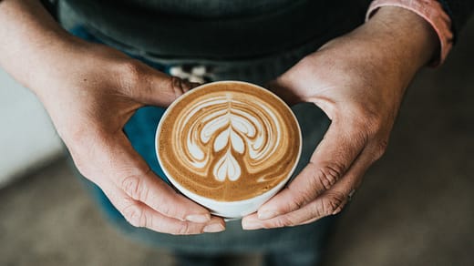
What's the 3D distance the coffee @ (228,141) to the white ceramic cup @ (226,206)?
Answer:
4.7 cm
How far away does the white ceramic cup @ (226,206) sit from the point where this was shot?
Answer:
46.8 cm
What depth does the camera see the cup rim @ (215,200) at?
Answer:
46.5 cm
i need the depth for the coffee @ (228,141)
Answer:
49.2 cm
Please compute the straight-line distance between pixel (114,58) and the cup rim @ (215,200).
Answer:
12.2 cm
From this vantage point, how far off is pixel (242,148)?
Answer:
49.0 cm
